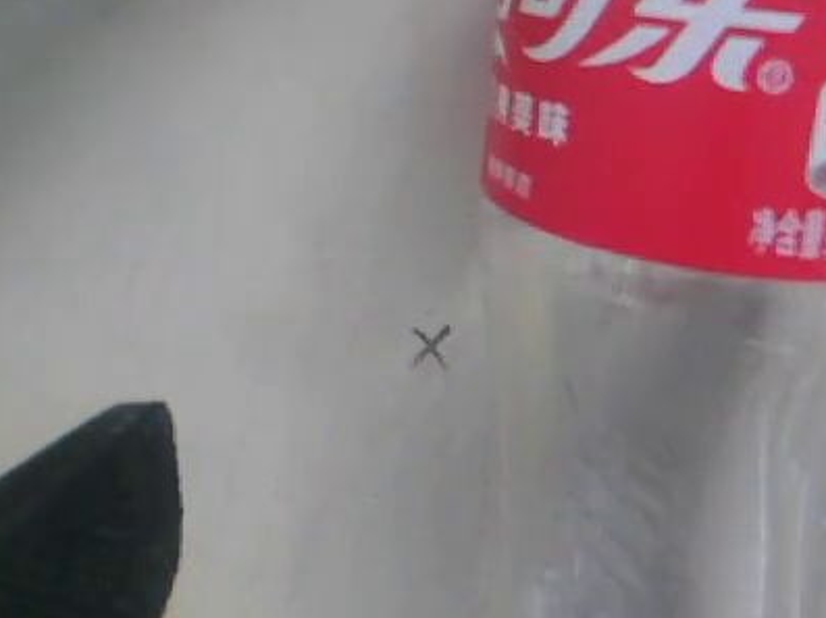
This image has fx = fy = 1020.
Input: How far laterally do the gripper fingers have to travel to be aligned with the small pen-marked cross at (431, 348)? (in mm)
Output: 21 mm to the left
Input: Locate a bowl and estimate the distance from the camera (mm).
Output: I can't spot any bowl.
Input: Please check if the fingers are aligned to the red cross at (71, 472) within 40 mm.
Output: I don't see the red cross anywhere in the frame.
